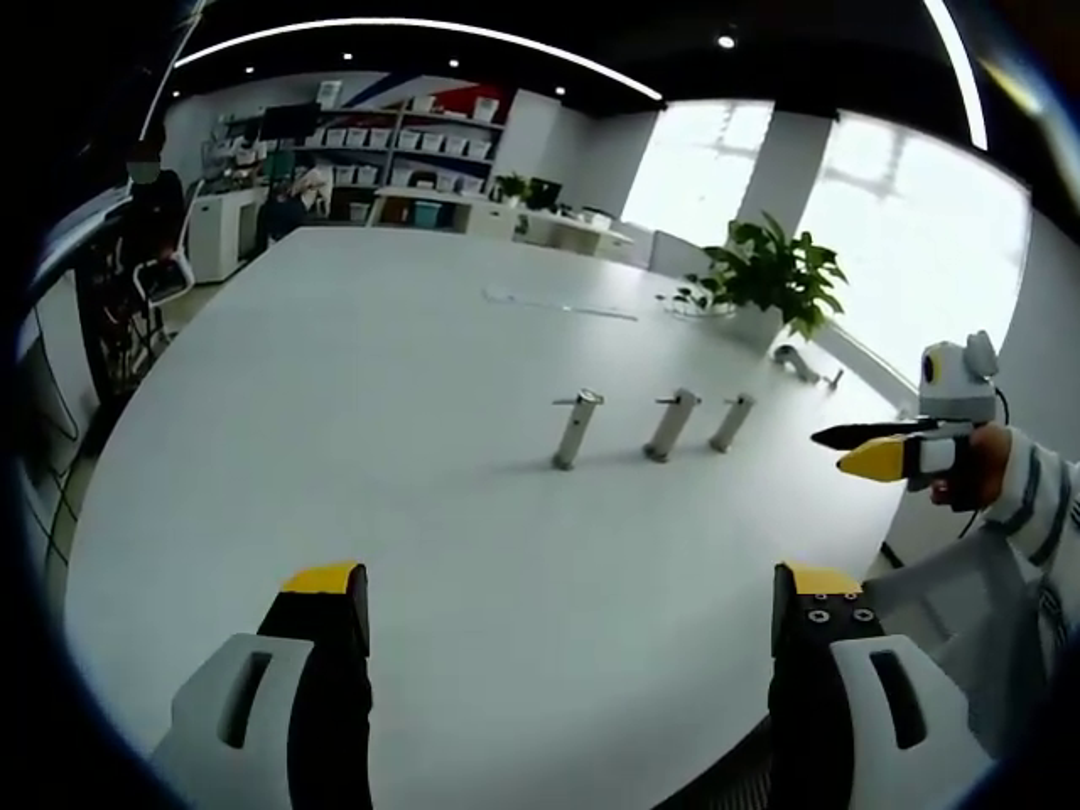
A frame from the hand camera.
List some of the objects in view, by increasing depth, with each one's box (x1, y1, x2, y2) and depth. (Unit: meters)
1. silver metal cylinder: [552, 388, 604, 471]; 0.236 m
2. silver metal cylinder: [643, 388, 702, 462]; 0.280 m
3. silver metal cylinder: [709, 393, 756, 452]; 0.328 m
4. green potted plant: [673, 213, 847, 351]; 0.770 m
5. green potted plant: [496, 172, 530, 208]; 2.866 m
6. white storage bin: [368, 128, 392, 150]; 3.271 m
7. white storage bin: [354, 165, 378, 186]; 3.541 m
8. white storage bin: [444, 135, 467, 157]; 3.755 m
9. white storage bin: [467, 138, 491, 160]; 3.914 m
10. blue bin: [413, 201, 442, 230]; 4.039 m
11. white storage bin: [461, 177, 483, 196]; 4.240 m

